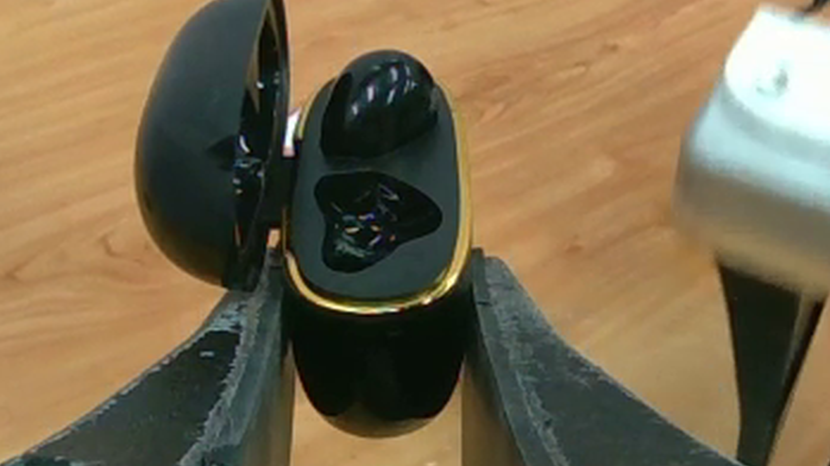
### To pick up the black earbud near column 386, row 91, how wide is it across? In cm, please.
Close to 1.4 centimetres.

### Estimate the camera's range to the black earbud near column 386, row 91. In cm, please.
Estimated at 13.6 centimetres.

